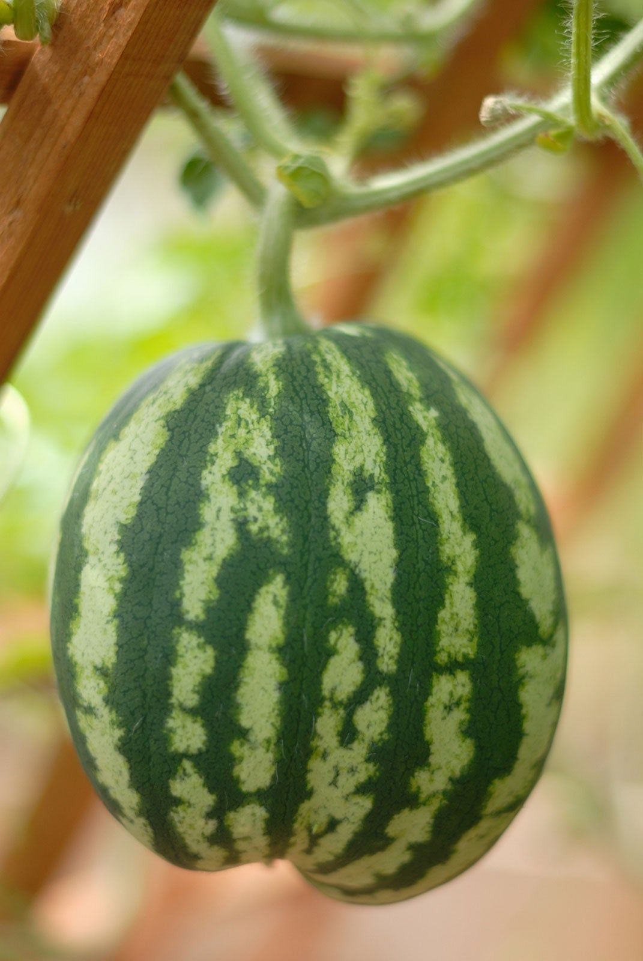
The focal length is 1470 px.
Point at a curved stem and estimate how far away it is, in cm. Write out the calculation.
Position in the image: (278, 266)
Edges: (276, 185), (280, 336)
Size in the image = sqrt((280 - 276)**2 + (336 - 185)**2) = 151 px
Physical size ~ 4.6 cm
Depth = focal length * physical size / size in the image = 1470 * 4.6 / 151 = 44.8 cm
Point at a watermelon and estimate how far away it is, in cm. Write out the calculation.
Position in the image: (310, 612)
Edges: (243, 343), (377, 901)
Size in the image = sqrt((377 - 243)**2 + (901 - 343)**2) = 574 px
Physical size ~ 15.4 cm
Depth = focal length * physical size / size in the image = 1470 * 15.4 / 574 = 39.4 cm
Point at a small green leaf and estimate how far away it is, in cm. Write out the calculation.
Position in the image: (201, 180)
Edges: (197, 150), (205, 209)
Size in the image = sqrt((205 - 197)**2 + (209 - 150)**2) = 60 px
Physical size ~ 2.4 cm
Depth = focal length * physical size / size in the image = 1470 * 2.4 / 60 = 58.8 cm
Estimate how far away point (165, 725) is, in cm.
38.9
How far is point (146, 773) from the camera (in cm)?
39.5
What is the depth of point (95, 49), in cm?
38.2
